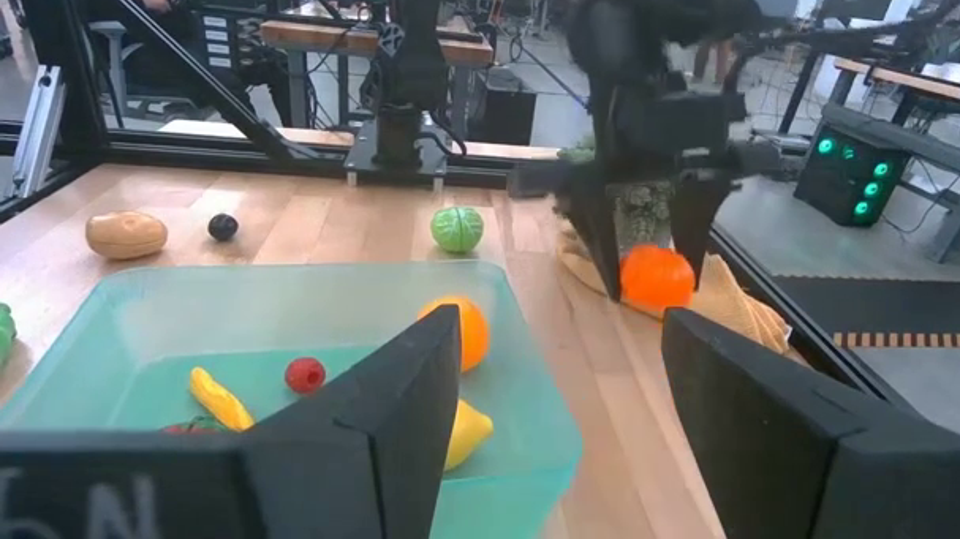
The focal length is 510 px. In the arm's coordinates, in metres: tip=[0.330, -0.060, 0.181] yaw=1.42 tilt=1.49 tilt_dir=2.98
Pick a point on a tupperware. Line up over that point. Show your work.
Tupperware: pixel (95, 326)
Where the gripper would land: below the image
Offset right in the image ≈ -0.223 m
Offset up in the image ≈ 0.145 m
Image right, in the arm's axes = (cos(yaw), sin(yaw)) = (cos(1.42), sin(1.42)) = (0.150, 0.989)
Image up, in the arm's axes = (-sin(yaw), cos(yaw)) = (-0.989, 0.150)
Move = offset right × image right + offset up × image up = -0.223 × (0.150, 0.989) + 0.145 × (-0.989, 0.150) = (-0.177, -0.199) m
Target = tip + move = (0.330, -0.060) + (-0.177, -0.199) = (0.153, -0.259) m
Distance to move = √((-0.177)² + (-0.199)²) = 0.266 m
Lined up before the move (within 0.02 m)? 0.266 ≥ 0.02, so no
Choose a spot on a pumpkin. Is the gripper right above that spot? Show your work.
Pumpkin: pixel (655, 277)
Where the gripper would land: below the image
Offset right in the image ≈ 0.102 m
Offset up in the image ≈ 0.209 m
Image right, in the arm's axes = (cos(yaw), sin(yaw)) = (cos(1.42), sin(1.42)) = (0.150, 0.989)
Image up, in the arm's axes = (-sin(yaw), cos(yaw)) = (-0.989, 0.150)
Move = offset right × image right + offset up × image up = 0.102 × (0.150, 0.989) + 0.209 × (-0.989, 0.150) = (-0.191, 0.132) m
Target = tip + move = (0.330, -0.060) + (-0.191, 0.132) = (0.139, 0.072) m
Distance to move = √((-0.191)² + 0.132²) = 0.232 m
Lined up (within 0.02 m)? 0.232 ≥ 0.02, so no
